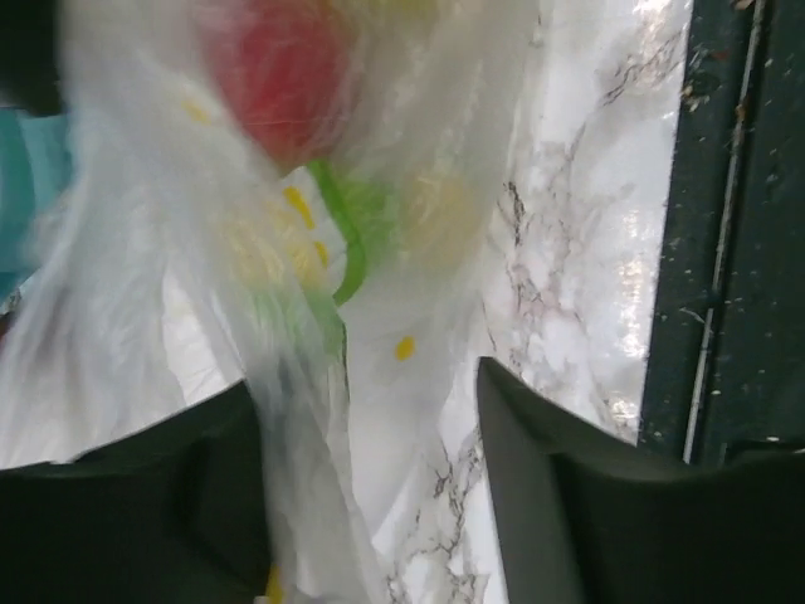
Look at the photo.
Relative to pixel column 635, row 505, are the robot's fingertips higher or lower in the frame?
In the frame, the robot's fingertips appear higher than pixel column 635, row 505.
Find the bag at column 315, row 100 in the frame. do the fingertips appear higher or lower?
In the frame, the fingertips appear lower than the bag at column 315, row 100.
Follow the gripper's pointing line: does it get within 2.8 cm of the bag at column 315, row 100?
no
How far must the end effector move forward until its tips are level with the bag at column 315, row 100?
Depth-wise, along the approach, the bag at column 315, row 100 lies in front of the fingers by 5.7 in.
